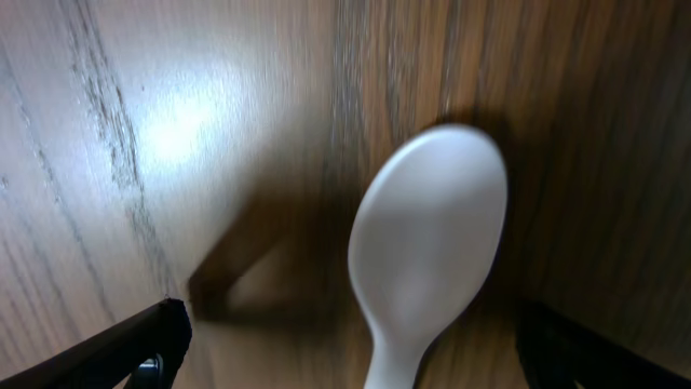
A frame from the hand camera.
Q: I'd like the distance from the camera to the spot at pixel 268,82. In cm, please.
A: 7.5 centimeters or so.
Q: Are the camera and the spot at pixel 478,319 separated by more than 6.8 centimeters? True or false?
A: True
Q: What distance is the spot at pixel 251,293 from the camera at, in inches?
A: 3.8 inches or so.
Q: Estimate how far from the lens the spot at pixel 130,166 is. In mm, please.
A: Looks like 84 millimeters.
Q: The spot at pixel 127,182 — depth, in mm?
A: It's about 85 millimeters away.
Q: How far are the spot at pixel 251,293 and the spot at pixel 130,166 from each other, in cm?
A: Estimated: 4.4 centimeters.
